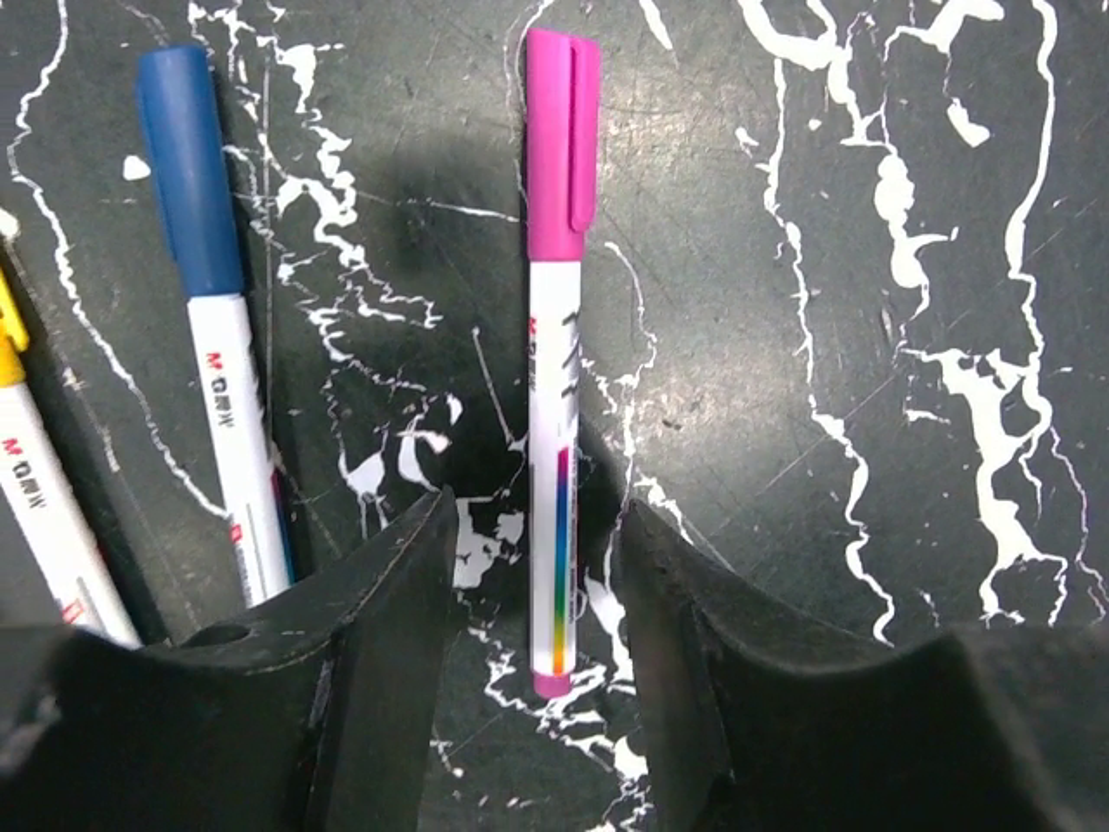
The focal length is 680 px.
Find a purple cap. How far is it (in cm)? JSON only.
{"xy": [564, 65], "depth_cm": 11.9}
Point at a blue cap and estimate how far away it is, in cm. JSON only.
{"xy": [175, 91], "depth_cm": 11.5}
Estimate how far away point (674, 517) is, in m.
0.159
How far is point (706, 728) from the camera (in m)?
0.069
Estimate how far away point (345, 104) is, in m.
0.127
